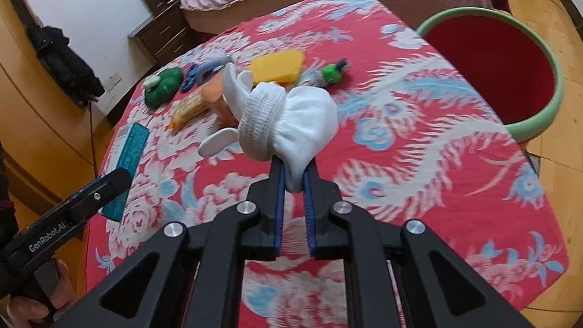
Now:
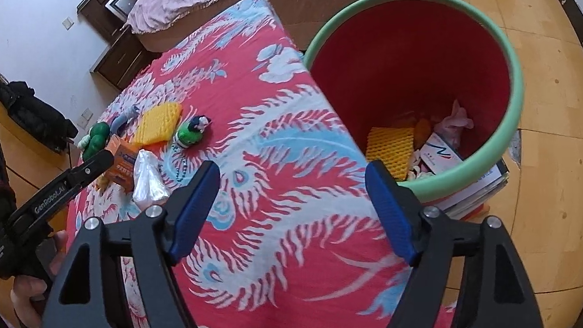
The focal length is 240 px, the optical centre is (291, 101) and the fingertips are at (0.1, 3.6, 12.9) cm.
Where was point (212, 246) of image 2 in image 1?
[371, 165]
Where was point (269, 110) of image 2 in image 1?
[408, 65]
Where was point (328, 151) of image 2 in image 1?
[462, 93]
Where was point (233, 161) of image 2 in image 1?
[382, 97]
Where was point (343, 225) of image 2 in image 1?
[483, 137]
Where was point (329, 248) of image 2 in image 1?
[477, 153]
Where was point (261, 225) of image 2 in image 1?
[421, 141]
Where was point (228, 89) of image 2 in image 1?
[360, 48]
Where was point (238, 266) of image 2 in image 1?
[403, 177]
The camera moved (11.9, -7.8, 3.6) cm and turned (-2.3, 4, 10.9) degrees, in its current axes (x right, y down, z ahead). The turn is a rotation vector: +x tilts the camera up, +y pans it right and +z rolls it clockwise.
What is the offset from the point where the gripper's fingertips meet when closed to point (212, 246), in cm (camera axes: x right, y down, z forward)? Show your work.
Match in image 1: (371, 165)
Lens distortion: too large to triangulate
Estimated depth ~ 15.1 cm
Right of the camera ~ -6.0 cm
Down from the camera ~ 11.1 cm
Offset = (right, down, depth) - fingertips = (-6.0, 11.1, 15.1) - (0.1, 3.6, 12.9) = (-6.1, 7.5, 2.2) cm
Between the fingers? no
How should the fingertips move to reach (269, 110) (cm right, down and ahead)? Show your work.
Match in image 1: (408, 65)
Lens distortion: too large to triangulate
Estimated depth ~ 20.9 cm
Right of the camera = (x - centre x) * depth / focal length = (269 - 291) * 20.9 / 240 = -1.9 cm
Down from the camera = (y - centre y) * depth / focal length = (110 - 101) * 20.9 / 240 = 0.8 cm
Offset = (right, down, depth) - fingertips = (-1.9, 0.8, 20.9) - (0.1, 3.6, 12.9) = (-2.0, -2.8, 8.0) cm
Between the fingers? no
